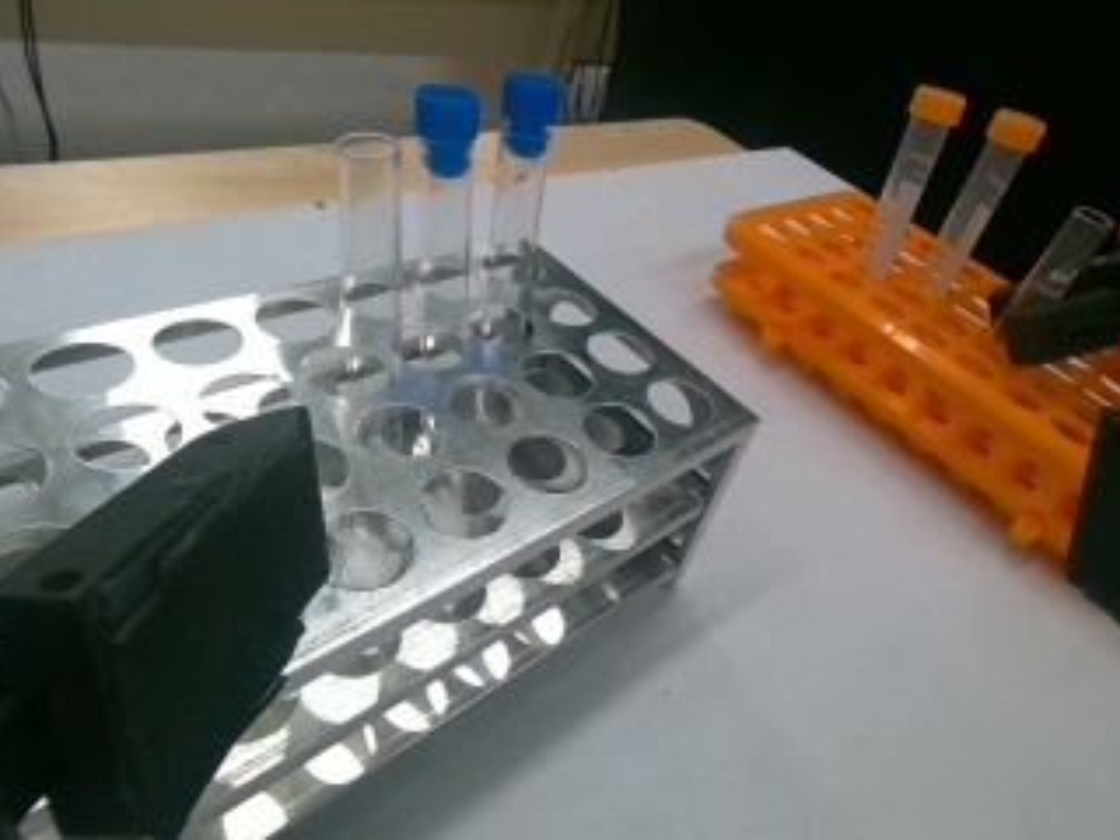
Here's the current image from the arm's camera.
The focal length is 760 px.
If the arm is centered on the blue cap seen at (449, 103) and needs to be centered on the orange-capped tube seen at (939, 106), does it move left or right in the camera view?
right

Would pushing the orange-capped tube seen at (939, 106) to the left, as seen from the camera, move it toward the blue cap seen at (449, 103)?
yes

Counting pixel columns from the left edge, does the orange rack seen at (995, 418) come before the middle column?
no

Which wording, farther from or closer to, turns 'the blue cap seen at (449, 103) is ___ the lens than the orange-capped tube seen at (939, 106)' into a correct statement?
closer to

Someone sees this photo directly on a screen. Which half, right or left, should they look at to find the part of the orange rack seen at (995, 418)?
right

